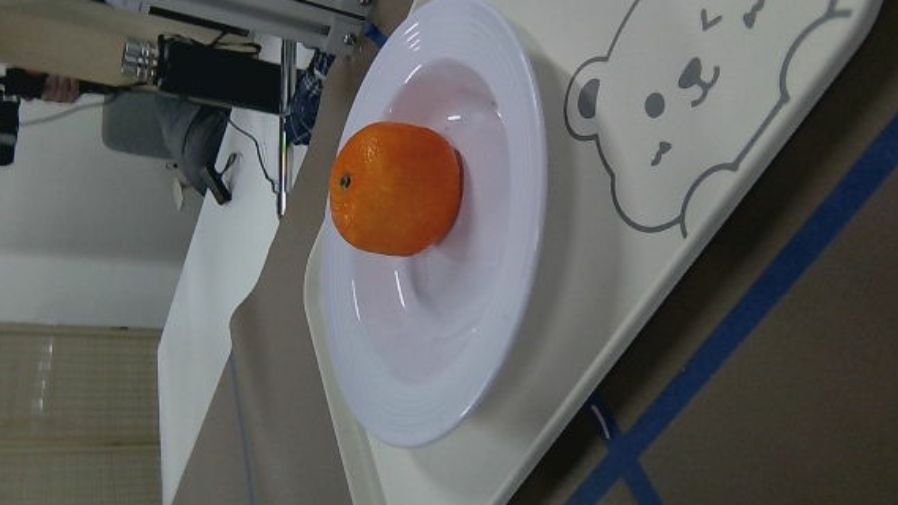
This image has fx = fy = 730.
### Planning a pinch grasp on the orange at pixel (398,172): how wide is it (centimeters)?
Something like 7.0 cm.

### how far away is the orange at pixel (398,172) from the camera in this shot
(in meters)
About 0.361 m from the camera.

